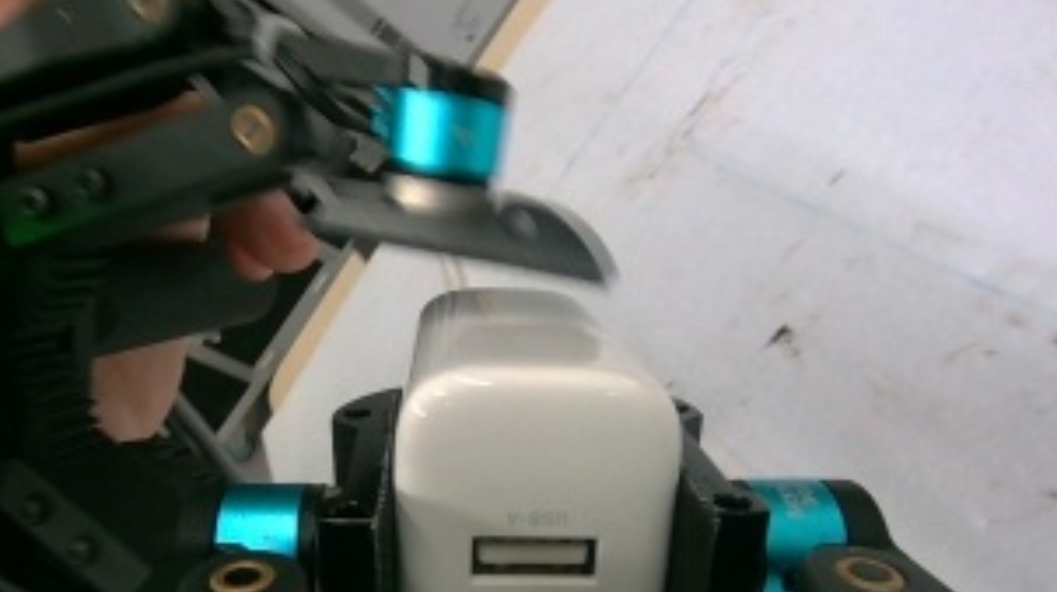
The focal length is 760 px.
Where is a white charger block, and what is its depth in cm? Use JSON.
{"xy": [540, 432], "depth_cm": 8.1}
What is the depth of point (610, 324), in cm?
31.5
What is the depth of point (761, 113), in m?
0.29
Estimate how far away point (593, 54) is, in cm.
40.2
